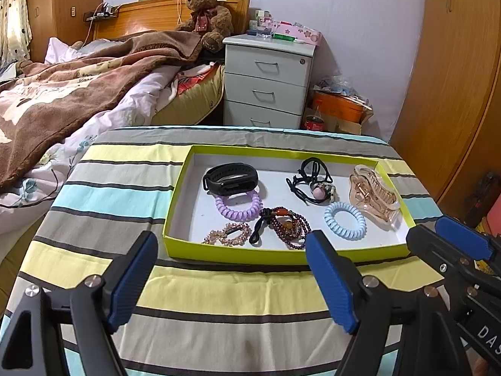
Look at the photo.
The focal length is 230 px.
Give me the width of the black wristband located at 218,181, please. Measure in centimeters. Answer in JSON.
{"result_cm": 6.7}
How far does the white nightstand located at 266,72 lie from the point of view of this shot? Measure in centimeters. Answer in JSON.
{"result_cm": 94.9}
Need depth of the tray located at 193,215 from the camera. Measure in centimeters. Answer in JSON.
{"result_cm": 25.1}
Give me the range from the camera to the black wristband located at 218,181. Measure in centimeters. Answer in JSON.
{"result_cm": 26.0}
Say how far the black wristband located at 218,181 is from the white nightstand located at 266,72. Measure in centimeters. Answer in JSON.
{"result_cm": 83.9}
